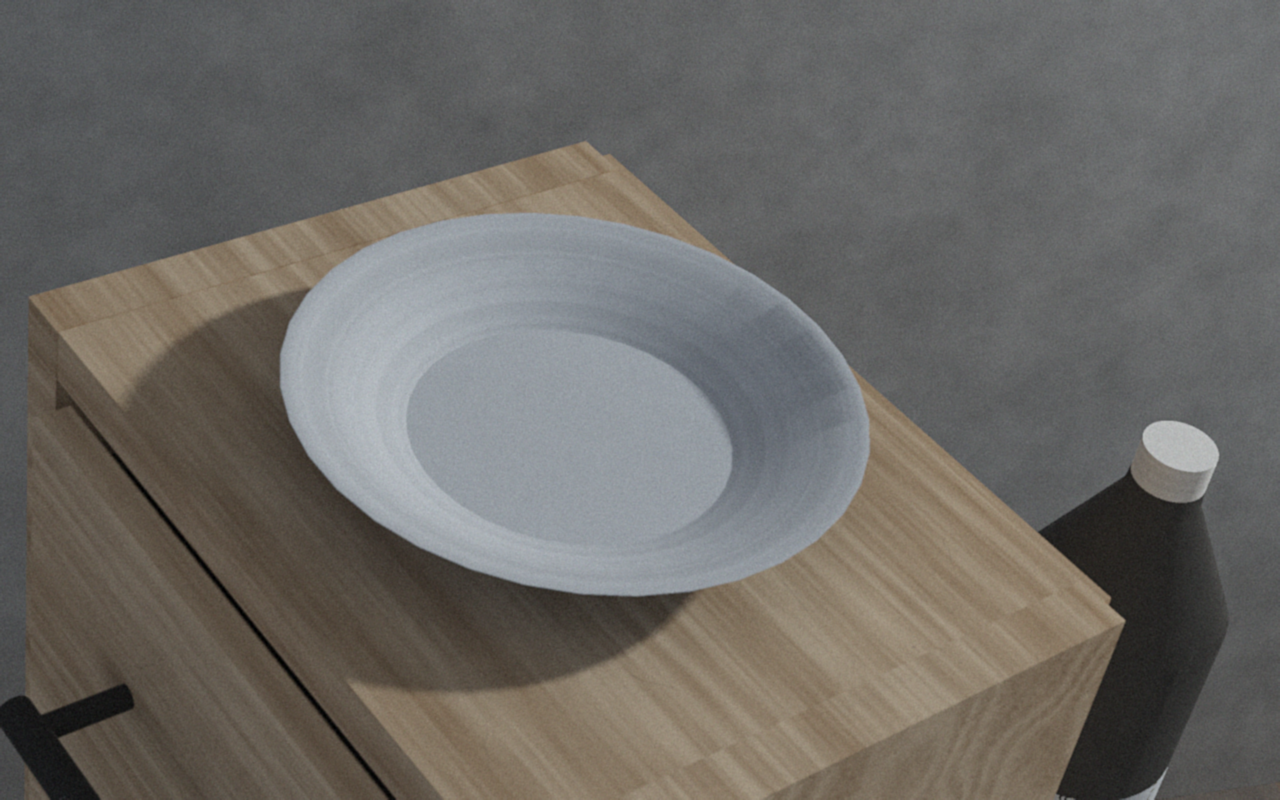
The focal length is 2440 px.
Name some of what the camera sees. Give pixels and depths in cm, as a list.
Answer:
- plate [574,404]: 69.3 cm

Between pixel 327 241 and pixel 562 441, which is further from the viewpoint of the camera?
pixel 327 241

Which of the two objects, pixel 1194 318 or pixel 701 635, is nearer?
pixel 701 635

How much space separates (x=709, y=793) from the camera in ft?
1.94

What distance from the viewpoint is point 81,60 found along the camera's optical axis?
1080mm

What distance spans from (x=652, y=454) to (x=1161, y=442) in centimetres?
32.6

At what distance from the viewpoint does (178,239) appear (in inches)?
45.60

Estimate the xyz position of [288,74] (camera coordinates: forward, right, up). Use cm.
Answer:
(111.7, -16.1, 14.9)

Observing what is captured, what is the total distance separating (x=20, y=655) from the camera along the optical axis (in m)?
1.30

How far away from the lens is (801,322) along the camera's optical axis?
2.340ft

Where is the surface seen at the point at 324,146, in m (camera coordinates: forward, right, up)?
(1.149, -0.149, 0.119)

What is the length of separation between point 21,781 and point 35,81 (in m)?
0.46

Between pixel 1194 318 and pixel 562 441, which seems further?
pixel 1194 318

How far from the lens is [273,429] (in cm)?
67.0

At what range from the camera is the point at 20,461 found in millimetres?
1217

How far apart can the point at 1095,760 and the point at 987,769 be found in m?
0.34

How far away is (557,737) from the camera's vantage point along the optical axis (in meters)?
0.60

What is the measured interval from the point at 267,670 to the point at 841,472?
0.536 ft
